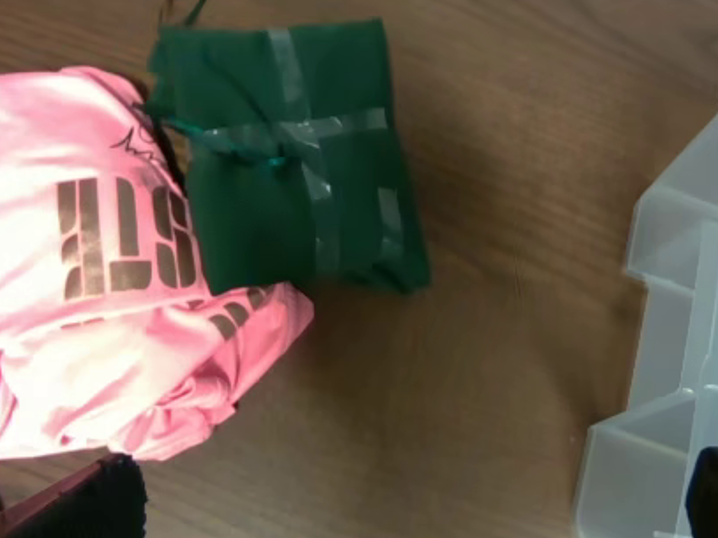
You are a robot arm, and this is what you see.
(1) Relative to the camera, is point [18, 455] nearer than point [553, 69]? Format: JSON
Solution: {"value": true}
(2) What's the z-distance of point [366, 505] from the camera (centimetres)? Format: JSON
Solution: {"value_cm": 30.6}
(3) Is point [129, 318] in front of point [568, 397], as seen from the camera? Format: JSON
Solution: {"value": true}
